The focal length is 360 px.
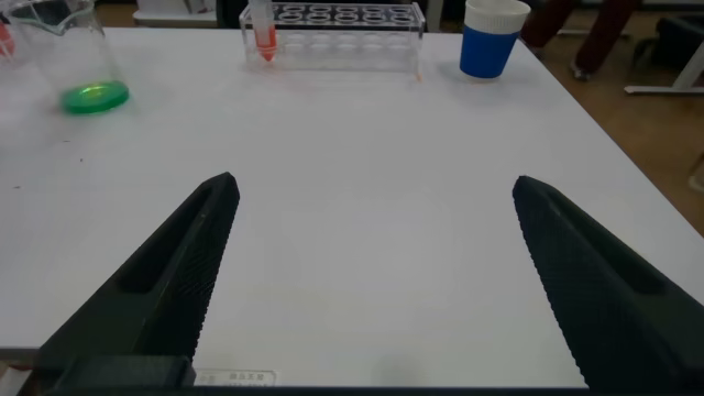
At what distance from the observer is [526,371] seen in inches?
8.57

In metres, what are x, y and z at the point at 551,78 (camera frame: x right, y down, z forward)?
(0.284, -0.173, 0.497)

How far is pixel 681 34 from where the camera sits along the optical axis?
2.078m

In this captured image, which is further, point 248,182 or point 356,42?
point 356,42

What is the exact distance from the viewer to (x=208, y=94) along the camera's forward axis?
455mm

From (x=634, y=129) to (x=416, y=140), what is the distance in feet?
6.260

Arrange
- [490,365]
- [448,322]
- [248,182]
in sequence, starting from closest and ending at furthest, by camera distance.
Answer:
[490,365], [448,322], [248,182]

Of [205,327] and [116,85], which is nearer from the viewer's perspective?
[205,327]

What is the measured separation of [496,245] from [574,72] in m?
2.310

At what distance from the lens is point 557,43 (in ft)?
8.254

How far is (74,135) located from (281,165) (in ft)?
0.779

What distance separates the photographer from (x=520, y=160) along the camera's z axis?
1.198ft

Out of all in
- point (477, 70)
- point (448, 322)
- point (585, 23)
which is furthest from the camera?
point (585, 23)

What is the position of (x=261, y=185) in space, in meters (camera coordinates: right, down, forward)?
(-0.082, -0.015, 0.333)

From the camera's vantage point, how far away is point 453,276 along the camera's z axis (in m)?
0.265

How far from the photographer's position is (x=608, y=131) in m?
1.714

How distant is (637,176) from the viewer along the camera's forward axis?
34.8 cm

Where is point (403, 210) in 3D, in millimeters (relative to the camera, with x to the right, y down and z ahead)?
(47, 8, 313)

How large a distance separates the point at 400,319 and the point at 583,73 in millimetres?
2371

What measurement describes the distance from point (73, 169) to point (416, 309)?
1.139 feet

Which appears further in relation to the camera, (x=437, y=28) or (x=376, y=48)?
(x=437, y=28)

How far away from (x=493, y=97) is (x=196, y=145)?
0.365 meters

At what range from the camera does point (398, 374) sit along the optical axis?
0.707ft
